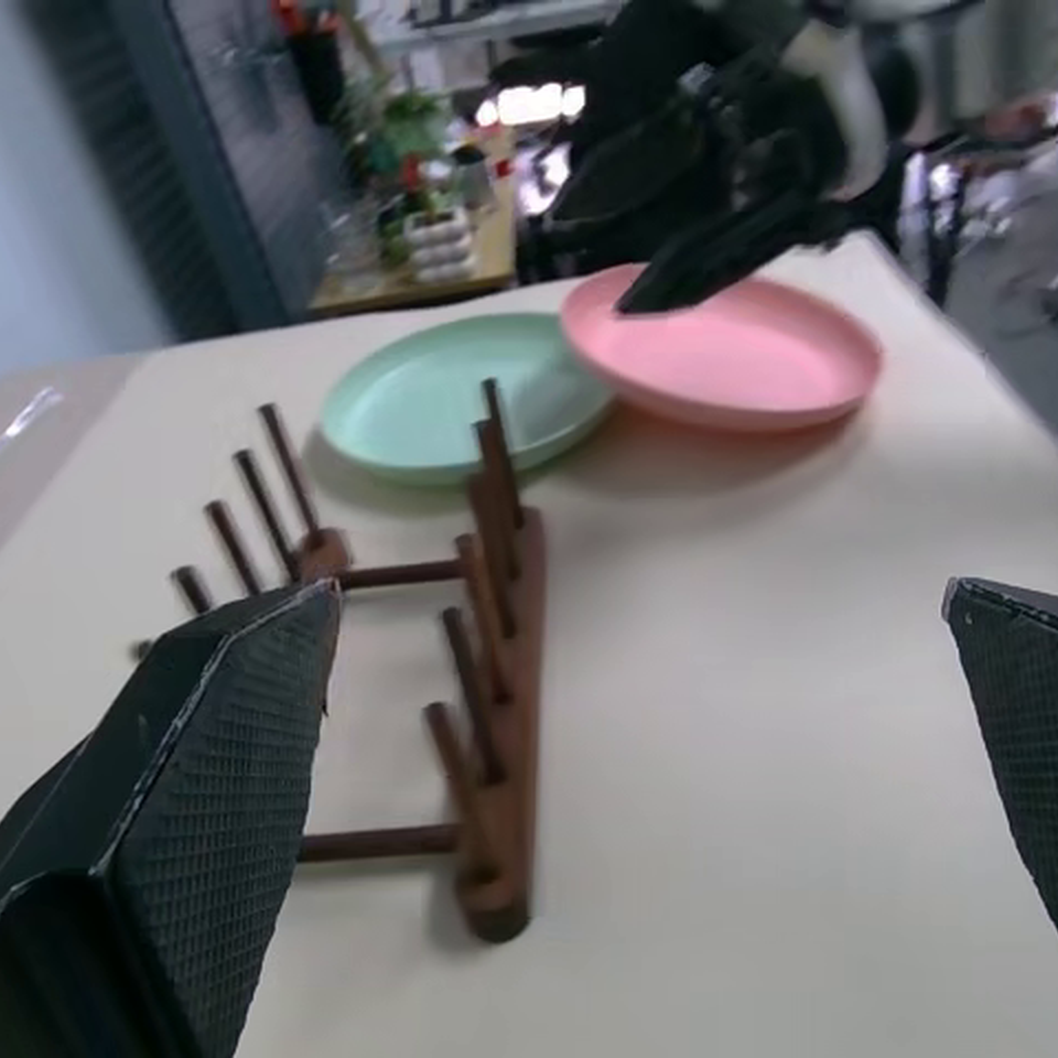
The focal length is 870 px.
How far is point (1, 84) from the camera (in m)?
0.903
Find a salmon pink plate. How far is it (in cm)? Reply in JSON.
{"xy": [761, 358], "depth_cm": 55.6}
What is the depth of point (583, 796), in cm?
31.3
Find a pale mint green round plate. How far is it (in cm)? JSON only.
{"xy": [402, 413], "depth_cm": 55.2}
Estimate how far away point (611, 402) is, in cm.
51.0
